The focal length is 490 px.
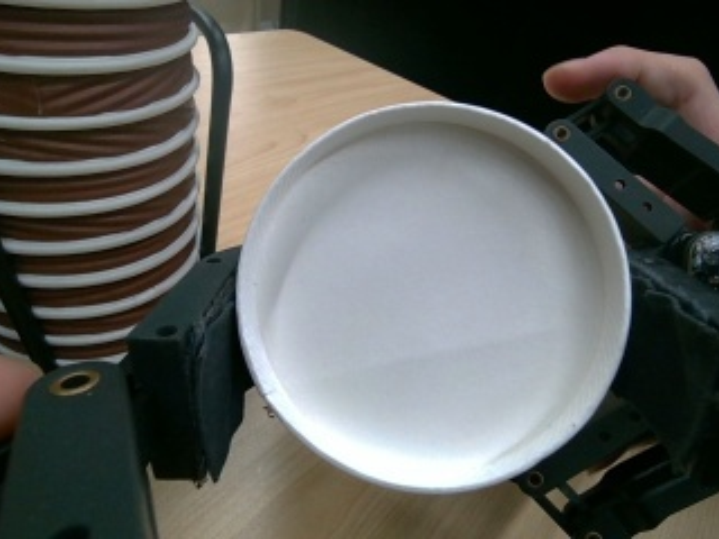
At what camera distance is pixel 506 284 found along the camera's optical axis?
0.289ft

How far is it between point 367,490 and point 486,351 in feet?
0.385

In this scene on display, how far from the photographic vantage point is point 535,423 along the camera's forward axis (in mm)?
83

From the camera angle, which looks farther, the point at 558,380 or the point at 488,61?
the point at 488,61

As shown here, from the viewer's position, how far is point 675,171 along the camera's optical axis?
0.142m

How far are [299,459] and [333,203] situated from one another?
5.11 inches

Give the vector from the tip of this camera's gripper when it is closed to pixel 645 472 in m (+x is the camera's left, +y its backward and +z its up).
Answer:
(-0.067, -0.021, -0.050)

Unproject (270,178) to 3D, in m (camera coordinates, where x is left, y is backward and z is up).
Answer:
(0.062, -0.345, 0.064)

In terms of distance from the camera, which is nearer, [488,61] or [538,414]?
[538,414]

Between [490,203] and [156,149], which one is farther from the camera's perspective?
[156,149]

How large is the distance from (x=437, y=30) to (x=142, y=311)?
1252 mm

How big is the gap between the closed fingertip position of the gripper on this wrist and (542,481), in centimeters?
7.6

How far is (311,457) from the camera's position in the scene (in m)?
0.188

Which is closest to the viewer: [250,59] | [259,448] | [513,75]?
[259,448]

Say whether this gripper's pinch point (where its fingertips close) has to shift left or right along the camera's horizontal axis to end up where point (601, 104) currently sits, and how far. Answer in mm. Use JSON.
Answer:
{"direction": "right", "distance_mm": 63}

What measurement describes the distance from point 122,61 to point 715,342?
5.78 inches

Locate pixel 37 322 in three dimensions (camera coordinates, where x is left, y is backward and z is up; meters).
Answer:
(0.110, -0.169, -0.018)

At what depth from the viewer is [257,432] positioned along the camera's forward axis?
7.59 inches

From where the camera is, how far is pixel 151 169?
0.157 m

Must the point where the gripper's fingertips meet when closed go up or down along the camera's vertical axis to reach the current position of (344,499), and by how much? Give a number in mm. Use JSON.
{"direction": "down", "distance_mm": 76}

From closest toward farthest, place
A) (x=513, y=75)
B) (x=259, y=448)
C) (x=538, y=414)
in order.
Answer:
(x=538, y=414) → (x=259, y=448) → (x=513, y=75)

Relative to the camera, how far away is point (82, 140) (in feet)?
0.449

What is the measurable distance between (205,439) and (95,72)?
0.103 metres

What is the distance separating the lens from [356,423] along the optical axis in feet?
0.280

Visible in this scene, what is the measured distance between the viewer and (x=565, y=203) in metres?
0.088

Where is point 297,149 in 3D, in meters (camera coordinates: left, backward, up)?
(0.048, -0.387, 0.095)

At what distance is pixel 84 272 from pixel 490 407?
138mm
